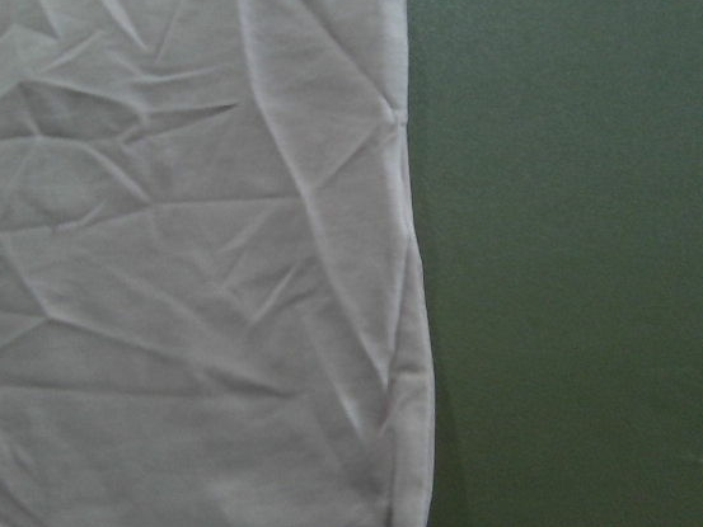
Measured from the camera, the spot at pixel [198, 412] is 6.1 in away.
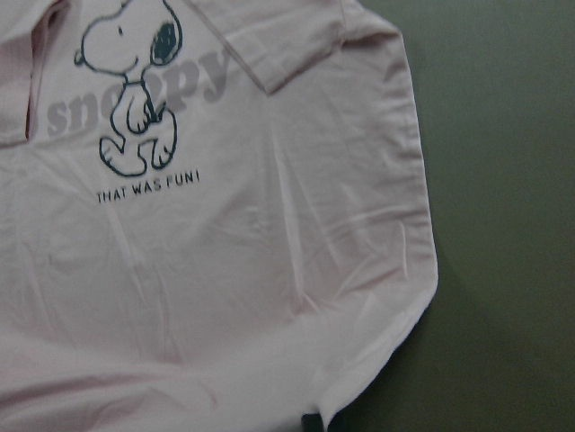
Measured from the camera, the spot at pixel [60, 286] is 15.7 in away.
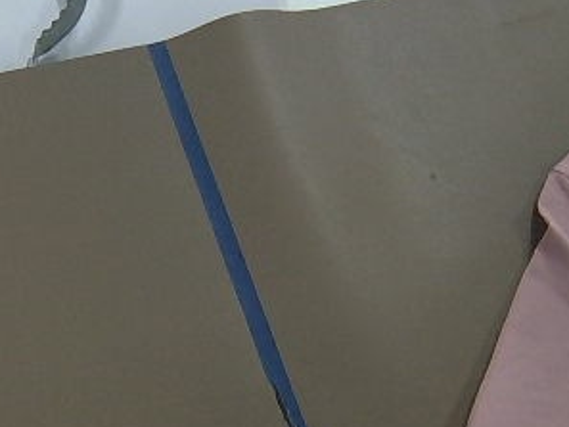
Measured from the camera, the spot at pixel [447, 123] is 20.1 in away.
